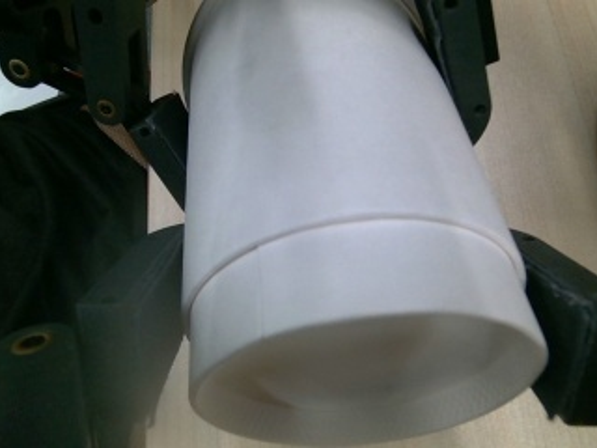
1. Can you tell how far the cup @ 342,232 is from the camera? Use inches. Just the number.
2.1
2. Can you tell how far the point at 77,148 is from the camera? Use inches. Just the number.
11.0
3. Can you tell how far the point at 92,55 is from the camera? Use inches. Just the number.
3.8
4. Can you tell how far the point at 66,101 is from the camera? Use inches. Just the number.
14.0
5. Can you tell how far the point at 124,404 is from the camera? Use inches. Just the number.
2.4
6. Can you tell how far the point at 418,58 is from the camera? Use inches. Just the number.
3.1
